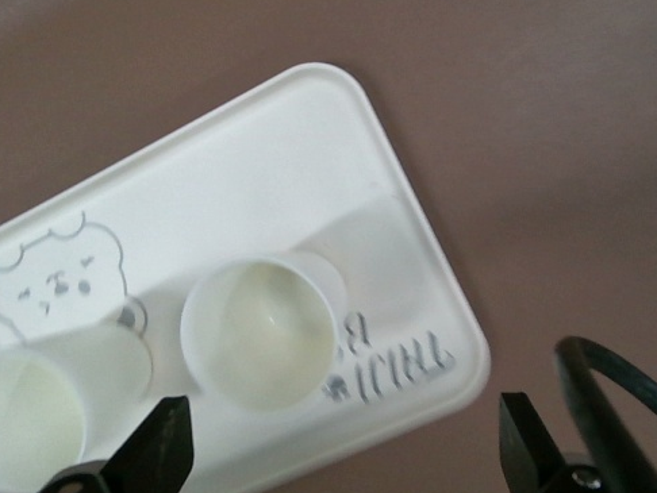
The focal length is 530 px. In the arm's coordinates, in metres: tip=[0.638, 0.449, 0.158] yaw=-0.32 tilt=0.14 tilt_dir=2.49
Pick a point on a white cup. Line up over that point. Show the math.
White cup: pixel (26, 408)
Spot straight below the gripper: (392, 293)
Error right in the image ≈ -0.184 m
Error up in the image ≈ -0.047 m
Image right, in the arm's axes = (cos(yaw), sin(yaw)) = (cos(-0.32), sin(-0.32)) = (0.949, -0.315)
Image up, in the arm's axes = (-sin(yaw), cos(yaw)) = (0.315, 0.949)
Move = error right × image right + error up × image up = -0.184 × (0.949, -0.315) + (-0.047) × (0.315, 0.949) = (-0.189, 0.013) m
Goal = tip + move = (0.638, 0.449) + (-0.189, 0.013) = (0.449, 0.462) m
Distance to move = √((-0.189)² + 0.013²) = 0.189 m
Lined up already (within 0.02 m)? 0.189 ≥ 0.02, so no
